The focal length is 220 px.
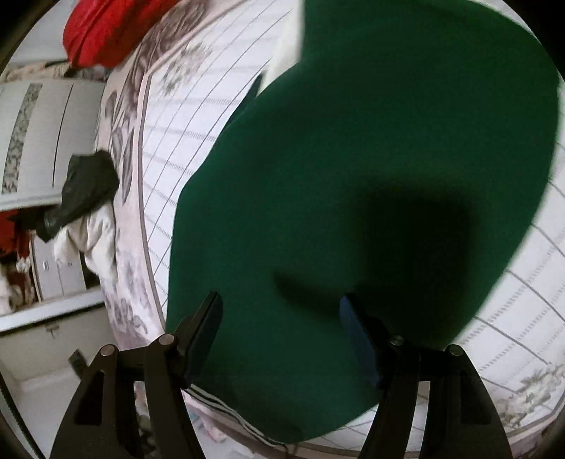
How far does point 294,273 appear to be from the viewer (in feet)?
0.489

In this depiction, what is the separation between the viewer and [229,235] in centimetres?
17.3

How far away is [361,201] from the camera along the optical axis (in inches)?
4.63

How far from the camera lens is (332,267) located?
0.440 feet

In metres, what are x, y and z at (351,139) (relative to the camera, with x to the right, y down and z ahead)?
(0.044, -0.059, 0.114)

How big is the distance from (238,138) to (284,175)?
0.051 metres

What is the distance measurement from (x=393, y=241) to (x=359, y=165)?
48mm

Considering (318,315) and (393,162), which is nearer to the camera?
(393,162)

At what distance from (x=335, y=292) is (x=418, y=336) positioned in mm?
65

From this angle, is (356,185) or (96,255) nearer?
(356,185)

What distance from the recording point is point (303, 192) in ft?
0.443

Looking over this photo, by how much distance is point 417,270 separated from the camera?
10.7 cm

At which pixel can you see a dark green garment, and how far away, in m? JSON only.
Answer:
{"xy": [371, 197], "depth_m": 0.114}

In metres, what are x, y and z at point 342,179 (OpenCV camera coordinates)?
(0.038, -0.036, 0.121)

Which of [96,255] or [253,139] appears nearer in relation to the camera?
[253,139]

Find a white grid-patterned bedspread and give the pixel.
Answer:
[197,117]

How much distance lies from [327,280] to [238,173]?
0.101 m

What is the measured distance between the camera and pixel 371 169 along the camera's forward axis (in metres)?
0.111

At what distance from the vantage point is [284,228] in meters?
0.146
